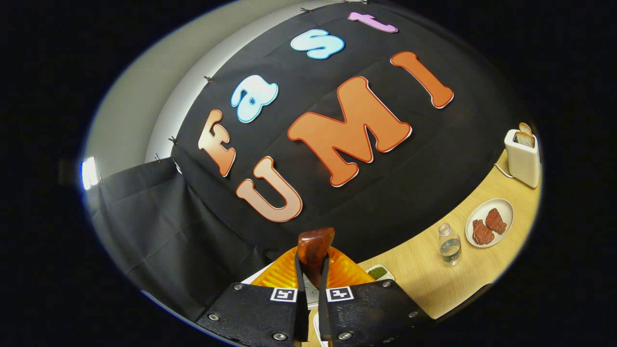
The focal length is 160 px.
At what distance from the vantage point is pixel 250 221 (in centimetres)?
76.0

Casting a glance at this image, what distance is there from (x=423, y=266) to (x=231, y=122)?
1003 mm

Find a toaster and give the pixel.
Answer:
(523, 154)

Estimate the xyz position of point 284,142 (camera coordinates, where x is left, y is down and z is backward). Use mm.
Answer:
(99, -149, -560)

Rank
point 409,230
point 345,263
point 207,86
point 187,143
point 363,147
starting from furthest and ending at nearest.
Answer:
point 187,143 → point 207,86 → point 409,230 → point 363,147 → point 345,263

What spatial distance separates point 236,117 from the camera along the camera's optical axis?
1.927 ft

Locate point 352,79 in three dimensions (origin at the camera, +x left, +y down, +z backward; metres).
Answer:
(-0.148, -0.391, -0.425)

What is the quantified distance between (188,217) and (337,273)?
3.078ft

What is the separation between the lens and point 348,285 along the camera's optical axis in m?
0.067

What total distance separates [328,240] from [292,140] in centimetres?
49.6

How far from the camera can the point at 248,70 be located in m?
0.506

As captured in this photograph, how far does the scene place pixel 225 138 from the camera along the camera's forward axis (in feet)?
2.071

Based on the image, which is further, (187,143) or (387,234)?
(187,143)

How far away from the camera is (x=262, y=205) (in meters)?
0.686

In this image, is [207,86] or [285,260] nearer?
[285,260]

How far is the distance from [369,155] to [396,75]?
1.233 feet

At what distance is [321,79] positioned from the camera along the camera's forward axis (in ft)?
1.487

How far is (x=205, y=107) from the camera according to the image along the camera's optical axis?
0.625 meters

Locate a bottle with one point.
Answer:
(449, 246)
